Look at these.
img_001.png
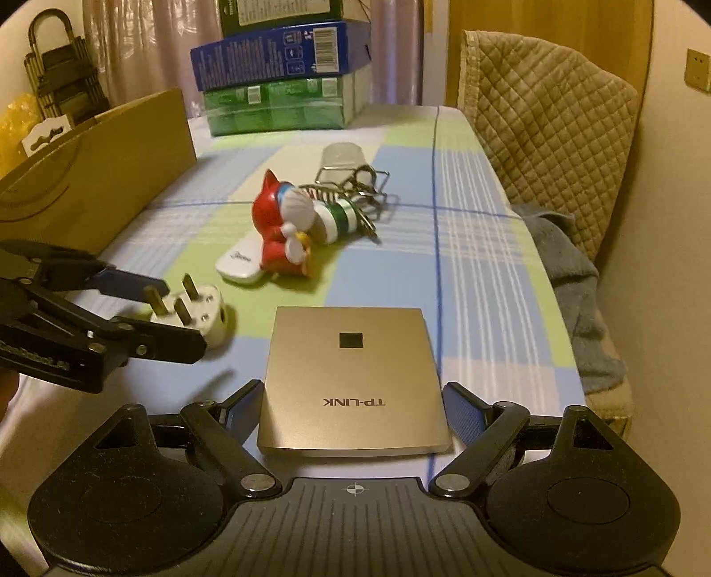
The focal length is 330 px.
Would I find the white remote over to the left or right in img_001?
Left
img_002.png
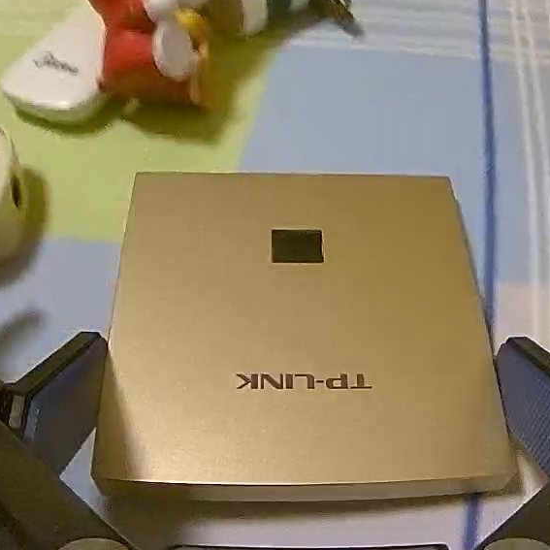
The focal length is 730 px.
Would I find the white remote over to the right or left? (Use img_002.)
Left
